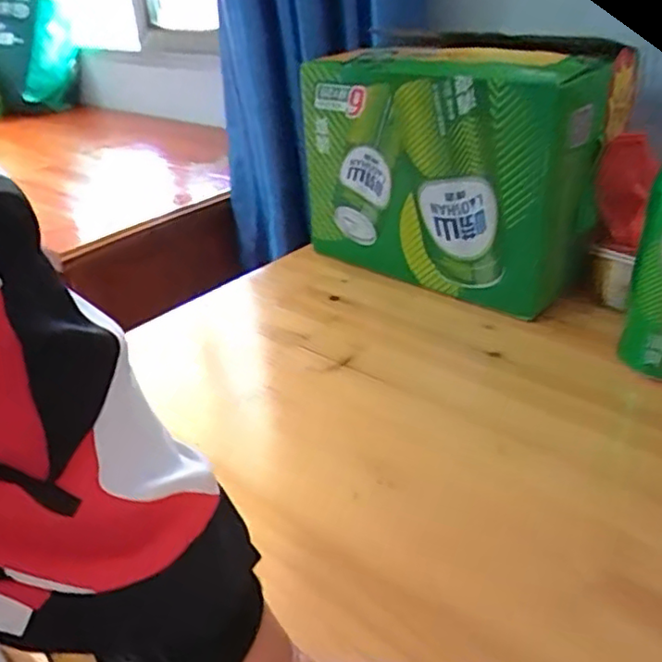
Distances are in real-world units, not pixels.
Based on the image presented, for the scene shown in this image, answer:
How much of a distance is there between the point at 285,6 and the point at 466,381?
54.8 centimetres

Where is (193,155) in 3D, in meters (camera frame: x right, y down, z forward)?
(-0.248, -0.319, 1.159)

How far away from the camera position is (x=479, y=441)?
455 millimetres

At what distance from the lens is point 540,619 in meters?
0.324

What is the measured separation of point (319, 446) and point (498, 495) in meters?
0.131

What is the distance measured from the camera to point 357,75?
62.7 centimetres

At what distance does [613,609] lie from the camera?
32.8cm

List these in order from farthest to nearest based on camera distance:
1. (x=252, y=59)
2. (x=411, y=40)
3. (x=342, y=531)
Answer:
(x=252, y=59), (x=411, y=40), (x=342, y=531)

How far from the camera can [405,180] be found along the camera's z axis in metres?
0.638

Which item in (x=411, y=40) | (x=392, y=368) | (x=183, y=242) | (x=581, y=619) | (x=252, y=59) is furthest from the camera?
(x=183, y=242)

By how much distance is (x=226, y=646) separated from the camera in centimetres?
24.8

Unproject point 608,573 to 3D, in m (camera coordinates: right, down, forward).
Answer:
(0.152, 0.133, 0.345)

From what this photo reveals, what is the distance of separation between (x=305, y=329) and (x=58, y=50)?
1.160 metres

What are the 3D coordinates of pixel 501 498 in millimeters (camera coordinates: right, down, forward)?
(107, 105, 397)

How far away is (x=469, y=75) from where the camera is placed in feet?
1.770

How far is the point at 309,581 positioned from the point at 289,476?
88 millimetres

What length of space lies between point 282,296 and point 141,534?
46.0 centimetres

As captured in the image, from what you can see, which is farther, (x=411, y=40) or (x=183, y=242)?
(x=183, y=242)

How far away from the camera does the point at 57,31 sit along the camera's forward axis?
4.597ft

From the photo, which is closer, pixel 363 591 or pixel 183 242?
pixel 363 591

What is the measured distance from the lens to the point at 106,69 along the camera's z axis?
1455 mm

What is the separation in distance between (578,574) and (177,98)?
49.21 inches
